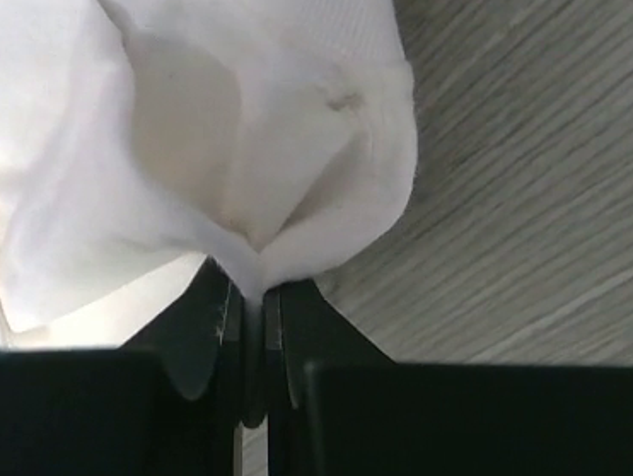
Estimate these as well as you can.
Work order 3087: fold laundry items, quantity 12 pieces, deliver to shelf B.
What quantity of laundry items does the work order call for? 12 pieces
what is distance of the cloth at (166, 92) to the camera It's 13.5 cm away.
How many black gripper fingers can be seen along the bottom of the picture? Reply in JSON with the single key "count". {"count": 2}
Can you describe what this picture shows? A close-up view of a black gripper pinching a piece of white fabric above a grey surface with a streaky, wood-like grain.
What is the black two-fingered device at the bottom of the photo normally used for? gripping and holding objects
